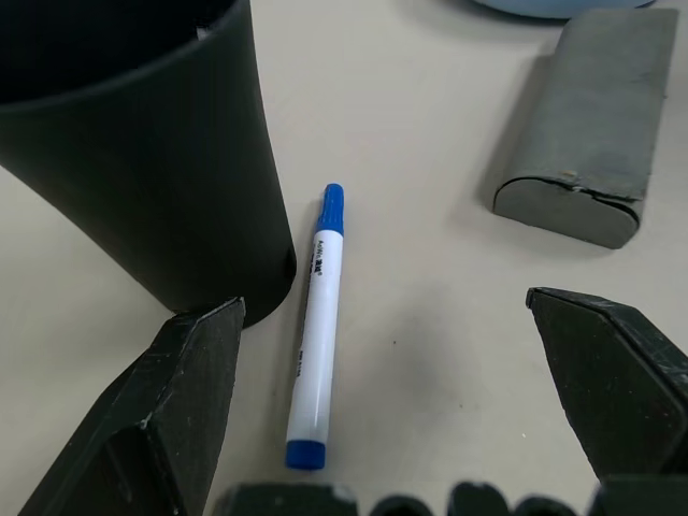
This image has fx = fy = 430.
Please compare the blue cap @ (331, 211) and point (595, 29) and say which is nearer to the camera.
The blue cap @ (331, 211).

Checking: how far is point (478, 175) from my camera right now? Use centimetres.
Approx. 20.3cm.

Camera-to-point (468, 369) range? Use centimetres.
Approx. 15.3cm.

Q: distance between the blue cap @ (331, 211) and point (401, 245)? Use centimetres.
Approx. 3.4cm.

